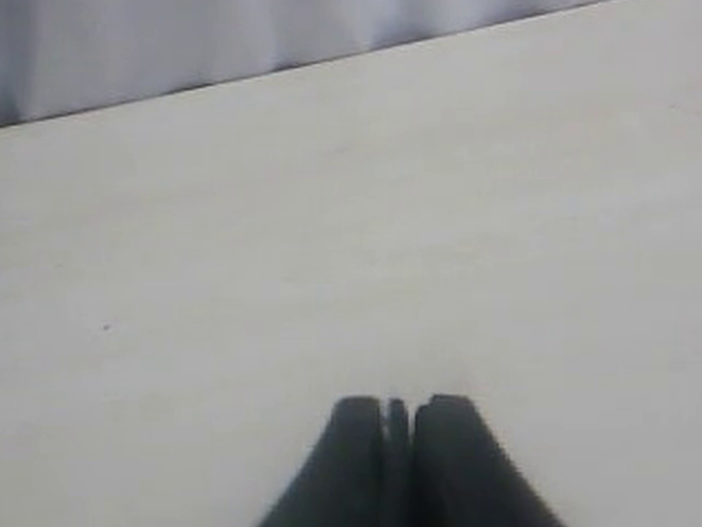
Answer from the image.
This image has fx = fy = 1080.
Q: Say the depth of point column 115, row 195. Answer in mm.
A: 571
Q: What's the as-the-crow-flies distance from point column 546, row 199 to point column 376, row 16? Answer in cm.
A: 20.8
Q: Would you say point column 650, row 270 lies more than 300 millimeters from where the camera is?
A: Yes.
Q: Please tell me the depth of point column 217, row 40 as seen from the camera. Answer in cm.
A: 63.6
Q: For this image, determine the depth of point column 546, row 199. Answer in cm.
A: 48.6
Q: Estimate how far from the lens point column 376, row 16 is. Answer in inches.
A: 25.2
